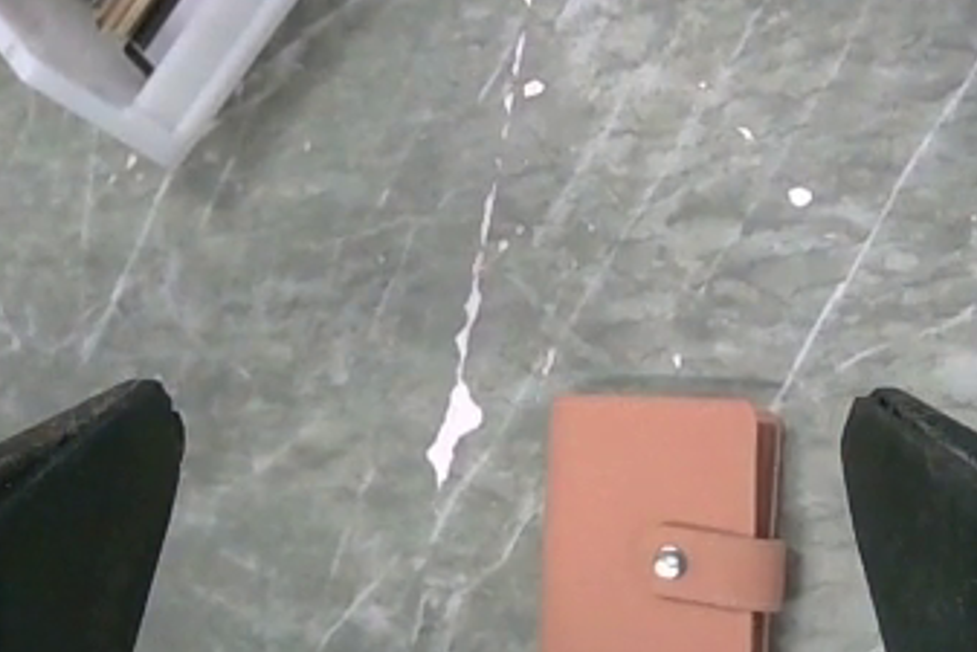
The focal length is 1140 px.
* **camera range to the card holder at (x=662, y=549):** 35.6 cm
